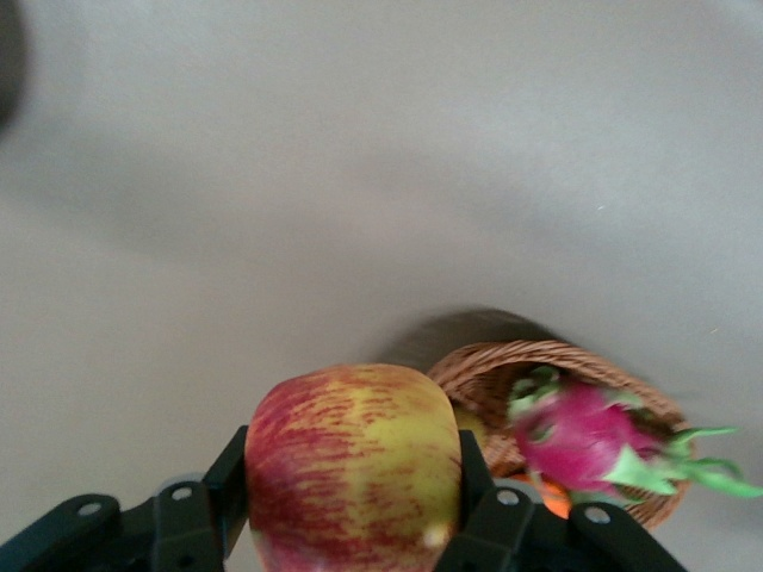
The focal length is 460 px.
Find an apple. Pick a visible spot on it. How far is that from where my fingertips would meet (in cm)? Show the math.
Where the fingertips would meet: pixel (356, 465), depth ≈ 16.4 cm
Apple: pixel (353, 449), depth ≈ 10.8 cm
Ahead = object depth − fingertip depth = 10.8 − 16.4 = -5.6 cm
Right of the fingertips ≈ 0.3 cm
Down from the fingertips ≈ -2.5 cm
Total distance = √(ahead² + right² + down²) = √((-5.6)² + 0.3² + (-2.5)²) = 6.1 cm
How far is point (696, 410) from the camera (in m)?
0.54
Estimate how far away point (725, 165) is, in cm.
41.6
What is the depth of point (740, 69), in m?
0.39
